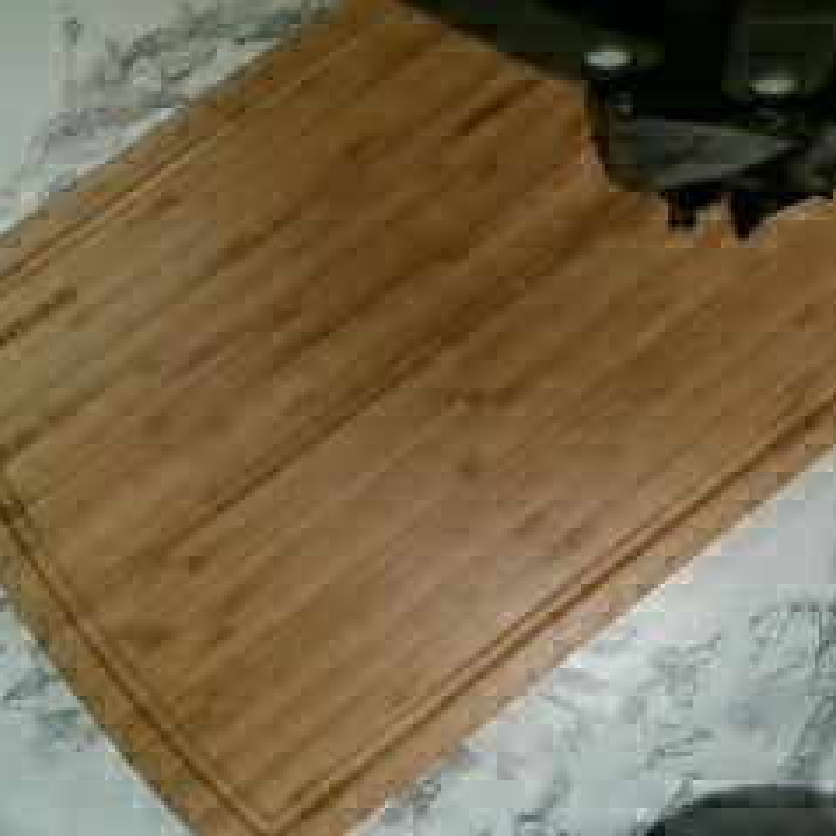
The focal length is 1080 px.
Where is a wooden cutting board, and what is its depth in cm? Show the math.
Position in the image: (418, 418)
Edge pixels: (221, 88), (628, 605)
Size in pixels = sqrt((628 - 221)^2 + (605 - 88)^2) = 658 px
Actual size ≈ 29.2 cm
Depth = focal length * actual size / size in pixels = 1080 * 29.2 / 658 = 47.9 cm
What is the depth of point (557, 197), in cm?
47.8
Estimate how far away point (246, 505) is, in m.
0.456
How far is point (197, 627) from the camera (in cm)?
45.0
